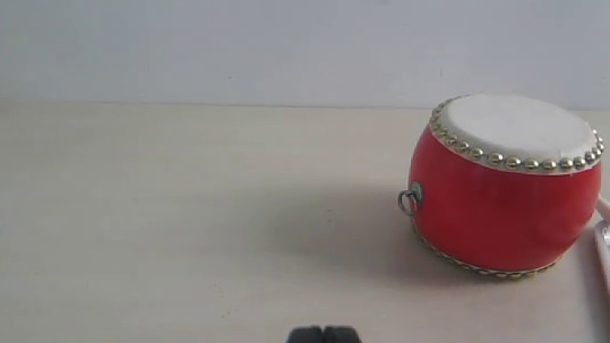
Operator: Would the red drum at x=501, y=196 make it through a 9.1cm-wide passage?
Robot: No
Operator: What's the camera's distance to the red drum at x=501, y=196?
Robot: 0.378m
